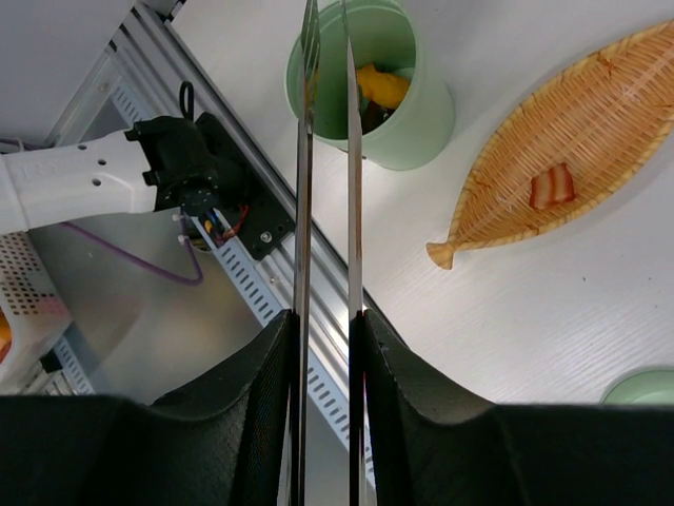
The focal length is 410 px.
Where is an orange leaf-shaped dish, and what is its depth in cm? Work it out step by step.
Location: (600, 118)
Edges: (524, 102), (599, 202)
Span in pixels = sqrt((599 - 524)^2 + (202 - 102)^2) = 125 px
Physical span: about 10.7 cm
Depth = focal length * physical span / span in pixels = 410 * 10.7 / 125 = 35.1 cm
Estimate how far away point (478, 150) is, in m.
0.41
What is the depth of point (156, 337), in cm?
60.4
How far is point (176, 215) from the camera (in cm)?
56.6
